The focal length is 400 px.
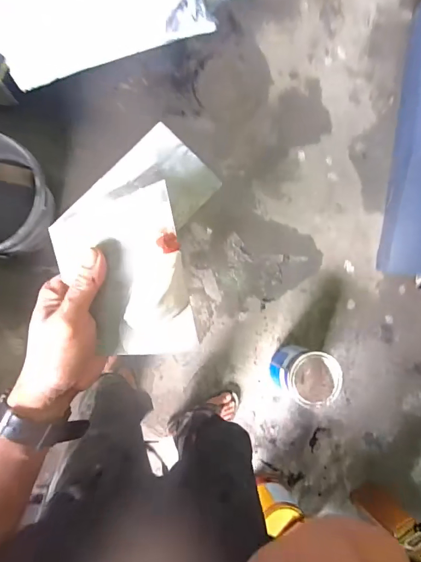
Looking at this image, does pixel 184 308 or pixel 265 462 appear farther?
pixel 265 462

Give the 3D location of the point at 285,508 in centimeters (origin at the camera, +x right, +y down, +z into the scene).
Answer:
(21.9, 66.4, 116.4)

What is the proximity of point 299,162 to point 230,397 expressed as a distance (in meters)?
0.903

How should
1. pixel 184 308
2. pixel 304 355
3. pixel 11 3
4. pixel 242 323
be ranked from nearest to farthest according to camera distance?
pixel 184 308 < pixel 11 3 < pixel 304 355 < pixel 242 323

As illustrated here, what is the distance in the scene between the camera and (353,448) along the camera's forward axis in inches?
57.67

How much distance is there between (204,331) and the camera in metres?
1.419

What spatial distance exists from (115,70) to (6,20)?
1.995ft

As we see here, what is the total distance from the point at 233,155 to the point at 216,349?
0.704m

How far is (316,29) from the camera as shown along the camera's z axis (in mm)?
1501

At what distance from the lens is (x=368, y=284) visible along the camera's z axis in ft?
4.958

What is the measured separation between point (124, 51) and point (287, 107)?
0.677 metres

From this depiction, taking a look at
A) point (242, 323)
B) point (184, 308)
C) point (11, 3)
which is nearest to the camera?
point (184, 308)

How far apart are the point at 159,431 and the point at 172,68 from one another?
1264 millimetres

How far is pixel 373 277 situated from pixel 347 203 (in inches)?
12.20

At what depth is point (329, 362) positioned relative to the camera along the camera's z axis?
128.2cm

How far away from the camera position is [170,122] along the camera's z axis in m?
1.455

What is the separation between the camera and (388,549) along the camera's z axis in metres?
0.313

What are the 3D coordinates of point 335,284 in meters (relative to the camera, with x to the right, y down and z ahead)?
(0.474, 0.011, 1.501)

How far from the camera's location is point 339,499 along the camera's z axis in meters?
1.434

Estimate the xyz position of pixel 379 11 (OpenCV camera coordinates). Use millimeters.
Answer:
(642, -1024, 1512)

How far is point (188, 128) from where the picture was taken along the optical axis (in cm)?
146.1

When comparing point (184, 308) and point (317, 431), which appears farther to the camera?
point (317, 431)

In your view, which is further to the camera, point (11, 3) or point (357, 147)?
point (357, 147)
